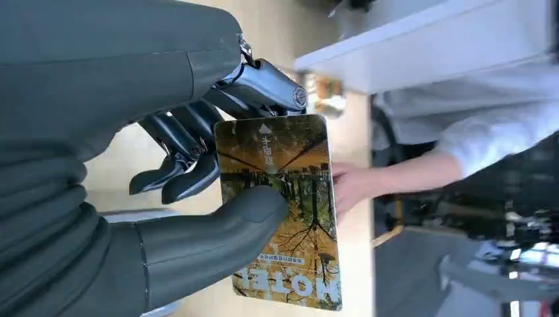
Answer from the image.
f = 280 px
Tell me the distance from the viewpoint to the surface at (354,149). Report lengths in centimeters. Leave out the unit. 42.0
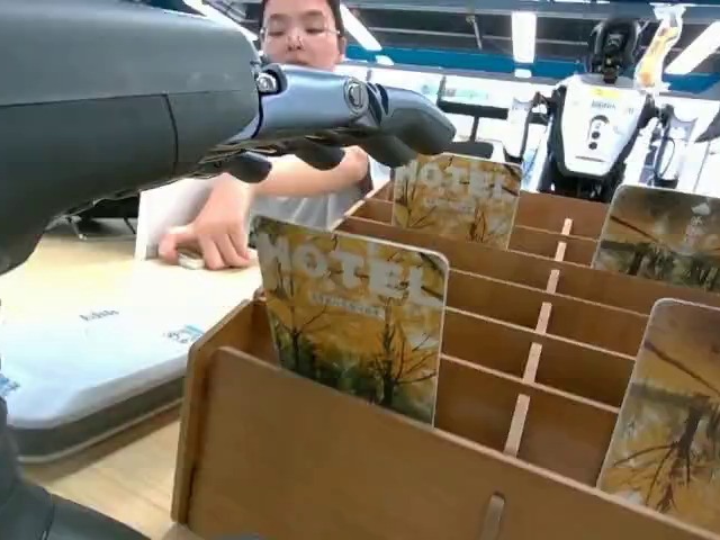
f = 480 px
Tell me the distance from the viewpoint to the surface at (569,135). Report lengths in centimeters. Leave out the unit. 133.1
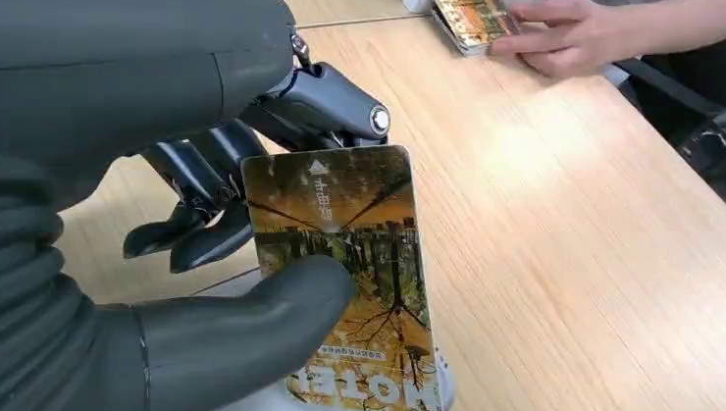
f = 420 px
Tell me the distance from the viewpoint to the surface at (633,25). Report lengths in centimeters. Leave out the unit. 34.9
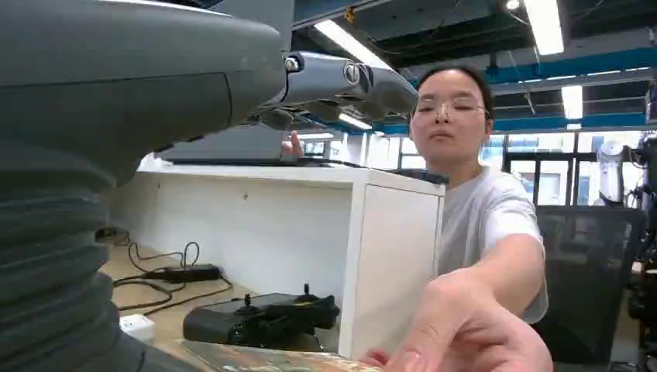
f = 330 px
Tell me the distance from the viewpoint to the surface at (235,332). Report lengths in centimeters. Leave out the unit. 37.8
